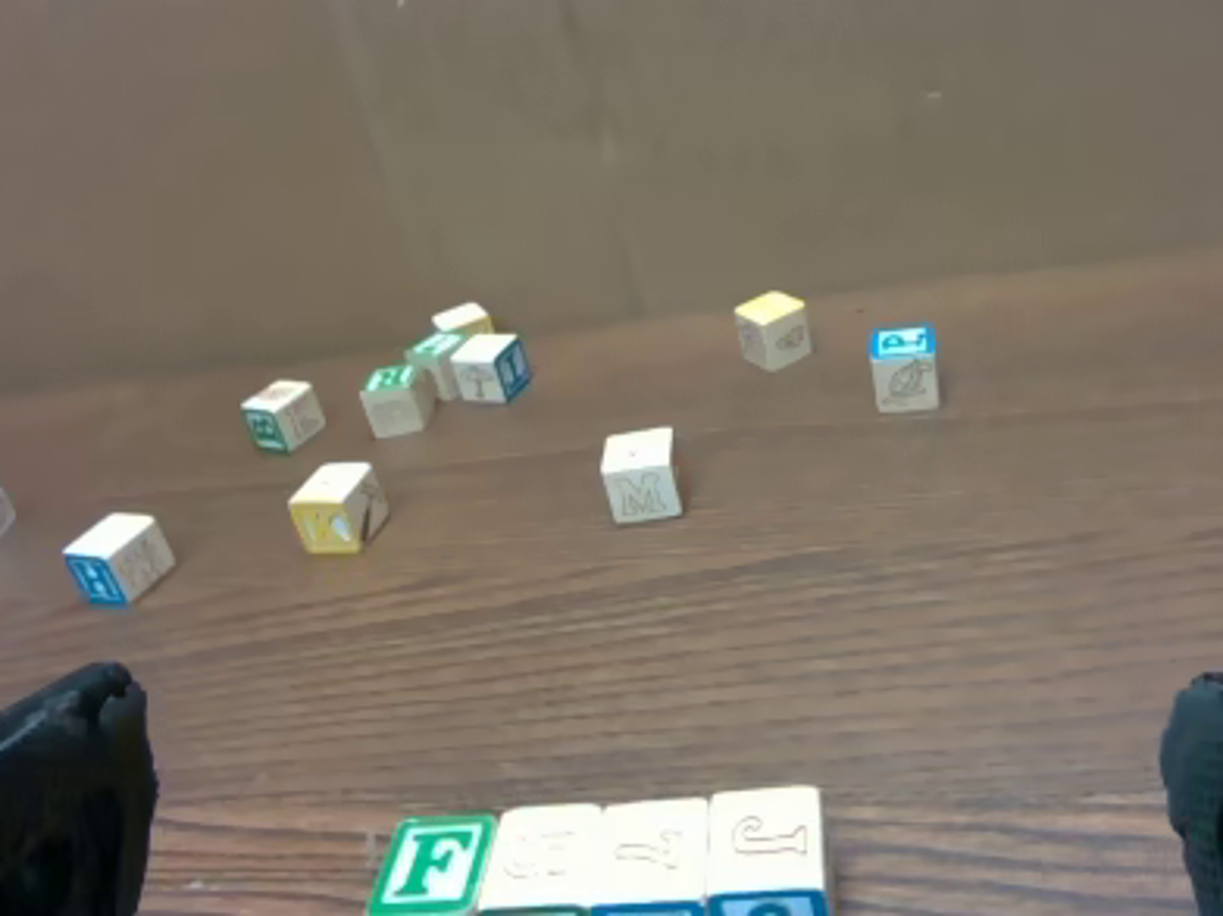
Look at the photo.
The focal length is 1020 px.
[request] need width of the cream cube @ (117, 558)
[1] 43 mm [2] 89 mm
[reply] [1]
[request] What's the depth to the cream cube @ (117, 558)?
[1] 318 mm [2] 466 mm [3] 682 mm [4] 997 mm
[reply] [2]
